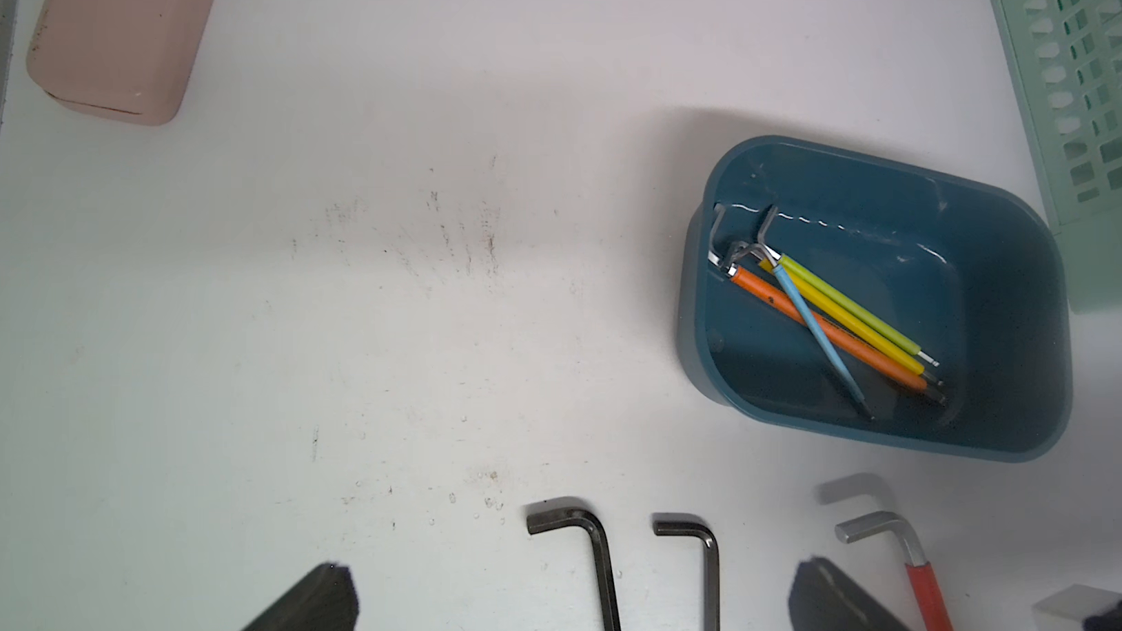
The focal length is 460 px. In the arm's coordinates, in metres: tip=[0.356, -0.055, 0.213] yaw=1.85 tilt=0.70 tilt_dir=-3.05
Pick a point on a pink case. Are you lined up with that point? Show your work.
Pink case: pixel (123, 20)
Spot straight below the gripper: (528, 478)
Error right in the image ≈ -0.250 m
Error up in the image ≈ 0.258 m
Image right, in the arm's axes = (cos(yaw), sin(yaw)) = (cos(1.85), sin(1.85)) = (-0.276, 0.961)
Image up, in the arm's axes = (-sin(yaw), cos(yaw)) = (-0.961, -0.276)
Move = error right · image right + error up · image up = -0.250 · (-0.276, 0.961) + 0.258 · (-0.961, -0.276) = (-0.179, -0.311) m
Goal = tip + move = (0.356, -0.055) + (-0.179, -0.311) = (0.177, -0.366) m
Distance to move = √((-0.179)² + (-0.311)²) = 0.359 m
Lined up (within 0.02 m)? 0.359 ≥ 0.02, so no
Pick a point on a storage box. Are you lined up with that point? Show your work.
Storage box: pixel (696, 342)
Spot straight below the gripper: (528, 478)
Error right in the image ≈ 0.091 m
Error up in the image ≈ 0.073 m
Image right, in the arm's axes = (cos(yaw), sin(yaw)) = (cos(1.85), sin(1.85)) = (-0.276, 0.961)
Image up, in the arm's axes = (-sin(yaw), cos(yaw)) = (-0.961, -0.276)
Move = error right · image right + error up · image up = 0.091 · (-0.276, 0.961) + 0.073 · (-0.961, -0.276) = (-0.095, 0.067) m
Goal = tip + move = (0.356, -0.055) + (-0.095, 0.067) = (0.261, 0.012) m
Distance to move = √((-0.095)² + 0.067²) = 0.116 m
Lined up (within 0.02 m)? 0.116 ≥ 0.02, so no
